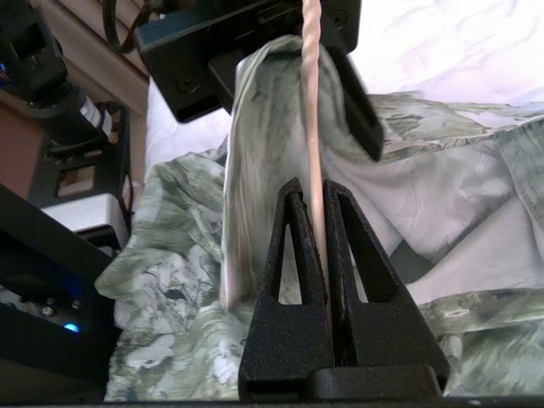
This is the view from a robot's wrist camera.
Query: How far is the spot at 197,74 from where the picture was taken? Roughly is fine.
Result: 7 inches
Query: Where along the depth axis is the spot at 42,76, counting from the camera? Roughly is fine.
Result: 20 inches
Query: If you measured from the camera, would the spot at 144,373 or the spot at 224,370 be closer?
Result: the spot at 224,370
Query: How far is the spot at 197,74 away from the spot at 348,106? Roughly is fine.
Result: 3 inches
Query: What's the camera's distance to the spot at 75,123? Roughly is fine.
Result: 22 inches
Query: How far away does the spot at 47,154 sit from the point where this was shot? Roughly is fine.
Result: 24 inches
